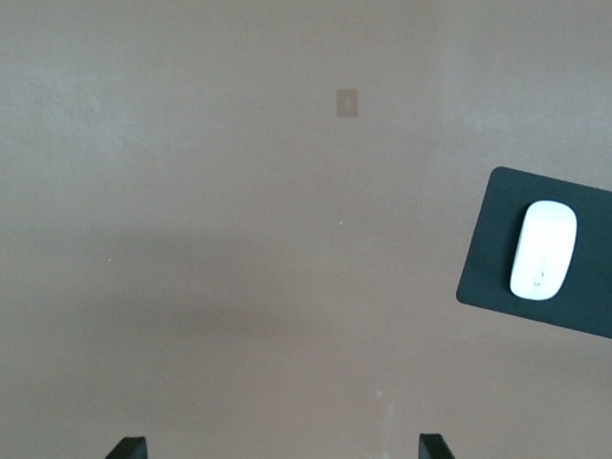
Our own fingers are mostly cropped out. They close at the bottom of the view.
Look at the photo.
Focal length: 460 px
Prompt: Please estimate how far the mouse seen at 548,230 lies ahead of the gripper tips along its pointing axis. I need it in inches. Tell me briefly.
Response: Estimated 13.7in.

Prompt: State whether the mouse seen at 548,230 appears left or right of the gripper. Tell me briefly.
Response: Going by the photo, right.

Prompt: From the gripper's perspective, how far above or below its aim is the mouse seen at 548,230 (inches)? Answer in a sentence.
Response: Nudge it 3.0in up.

